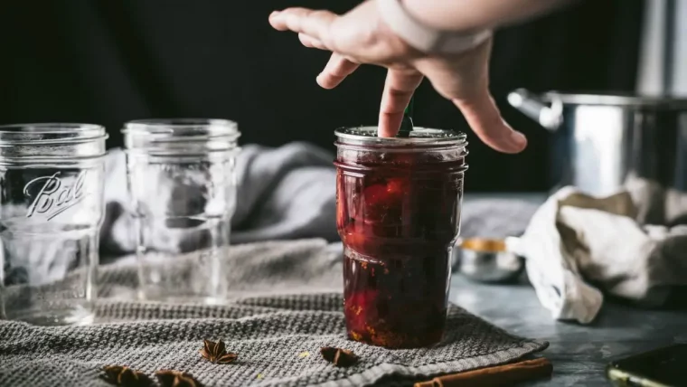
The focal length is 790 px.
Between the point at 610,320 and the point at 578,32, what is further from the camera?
the point at 578,32

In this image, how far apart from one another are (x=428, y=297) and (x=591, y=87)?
41.9 inches

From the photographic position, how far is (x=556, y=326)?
2.73 feet

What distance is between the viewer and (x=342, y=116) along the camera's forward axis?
5.08 ft

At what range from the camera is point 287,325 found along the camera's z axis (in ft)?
2.57

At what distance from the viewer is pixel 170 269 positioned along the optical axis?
0.95m

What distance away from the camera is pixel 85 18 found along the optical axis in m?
1.36

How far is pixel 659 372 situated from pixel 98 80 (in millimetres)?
1087

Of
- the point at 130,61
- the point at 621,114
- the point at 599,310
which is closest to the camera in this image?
the point at 599,310

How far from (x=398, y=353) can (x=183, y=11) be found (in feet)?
3.10

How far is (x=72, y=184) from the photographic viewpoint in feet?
2.61

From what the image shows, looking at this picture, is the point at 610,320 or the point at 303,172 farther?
the point at 303,172

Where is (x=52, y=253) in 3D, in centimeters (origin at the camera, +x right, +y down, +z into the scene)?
(-30, 6, 81)

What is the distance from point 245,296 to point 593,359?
15.3 inches

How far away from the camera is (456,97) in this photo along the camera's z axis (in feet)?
1.90

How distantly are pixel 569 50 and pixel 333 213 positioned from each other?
2.43ft

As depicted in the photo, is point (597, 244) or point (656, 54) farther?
point (656, 54)

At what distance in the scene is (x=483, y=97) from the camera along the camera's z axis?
586 millimetres

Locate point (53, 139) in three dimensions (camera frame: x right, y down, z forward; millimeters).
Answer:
(-282, -52, 773)

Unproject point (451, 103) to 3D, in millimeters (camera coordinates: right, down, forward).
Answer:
(211, -176, 1552)

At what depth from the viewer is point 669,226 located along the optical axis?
1065 mm

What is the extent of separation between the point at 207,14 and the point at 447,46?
101 centimetres

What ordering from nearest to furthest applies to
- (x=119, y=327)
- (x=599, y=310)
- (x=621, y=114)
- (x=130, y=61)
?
(x=119, y=327)
(x=599, y=310)
(x=621, y=114)
(x=130, y=61)
